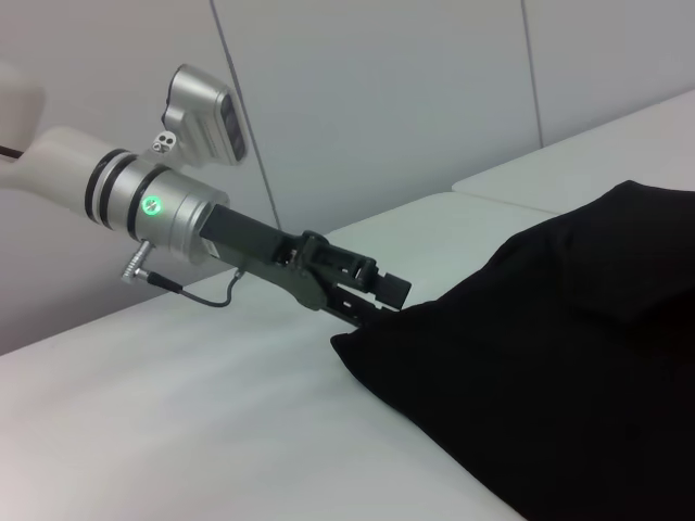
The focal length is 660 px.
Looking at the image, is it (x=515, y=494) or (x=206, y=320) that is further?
(x=206, y=320)

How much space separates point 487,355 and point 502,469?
4.50 inches

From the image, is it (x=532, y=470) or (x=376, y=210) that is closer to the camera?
(x=532, y=470)

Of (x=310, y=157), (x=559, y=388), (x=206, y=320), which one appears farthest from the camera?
(x=310, y=157)

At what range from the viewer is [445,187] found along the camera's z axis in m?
0.921

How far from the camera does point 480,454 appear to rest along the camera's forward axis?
1.166 feet

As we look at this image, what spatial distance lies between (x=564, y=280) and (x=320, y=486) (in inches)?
10.37

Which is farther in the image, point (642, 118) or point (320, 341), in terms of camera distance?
point (642, 118)

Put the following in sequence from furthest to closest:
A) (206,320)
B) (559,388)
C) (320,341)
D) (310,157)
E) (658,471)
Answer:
(310,157)
(206,320)
(320,341)
(559,388)
(658,471)

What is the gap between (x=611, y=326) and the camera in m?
0.445

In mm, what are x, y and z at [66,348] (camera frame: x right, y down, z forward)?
(-289, 87, 667)

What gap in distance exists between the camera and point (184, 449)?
444mm

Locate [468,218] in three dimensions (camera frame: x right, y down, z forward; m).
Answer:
(0.127, -0.048, 0.731)

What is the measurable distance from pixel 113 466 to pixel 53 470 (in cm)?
5.0

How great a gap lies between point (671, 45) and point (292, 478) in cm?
90.4

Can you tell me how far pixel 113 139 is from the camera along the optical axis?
765 millimetres

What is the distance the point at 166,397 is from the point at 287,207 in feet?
1.258

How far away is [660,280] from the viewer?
486 millimetres

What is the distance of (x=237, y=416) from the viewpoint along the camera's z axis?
46.7cm

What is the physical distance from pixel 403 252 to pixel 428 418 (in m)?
0.306

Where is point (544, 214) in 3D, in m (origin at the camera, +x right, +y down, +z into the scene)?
(0.196, -0.049, 0.681)

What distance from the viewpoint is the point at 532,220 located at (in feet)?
2.210

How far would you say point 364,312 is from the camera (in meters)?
0.509
